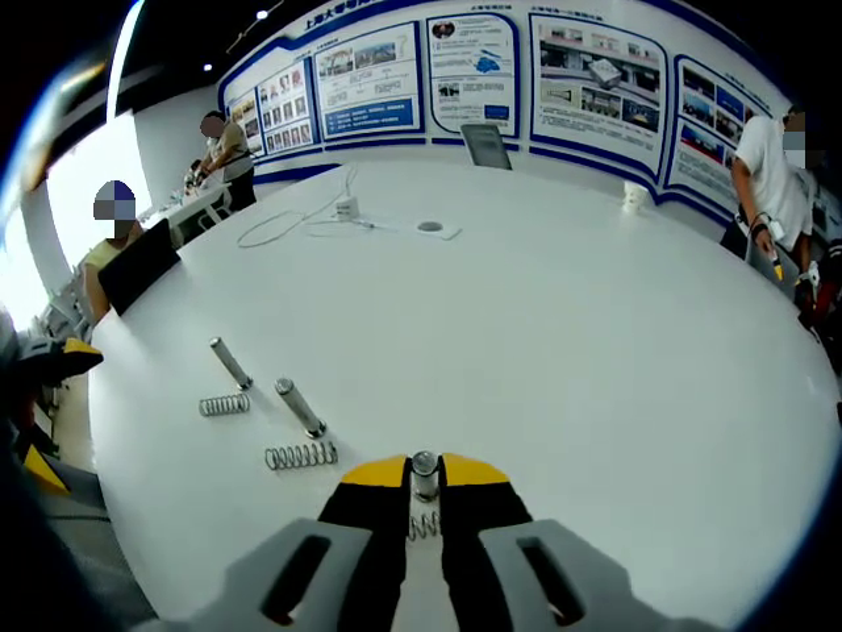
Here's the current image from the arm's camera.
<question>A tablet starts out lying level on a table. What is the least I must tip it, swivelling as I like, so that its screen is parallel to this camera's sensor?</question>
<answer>49°</answer>
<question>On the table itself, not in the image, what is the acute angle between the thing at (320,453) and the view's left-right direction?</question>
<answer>14°</answer>
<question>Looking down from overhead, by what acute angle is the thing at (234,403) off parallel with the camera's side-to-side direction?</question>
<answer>14°</answer>
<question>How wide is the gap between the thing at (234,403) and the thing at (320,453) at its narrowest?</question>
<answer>47 mm</answer>
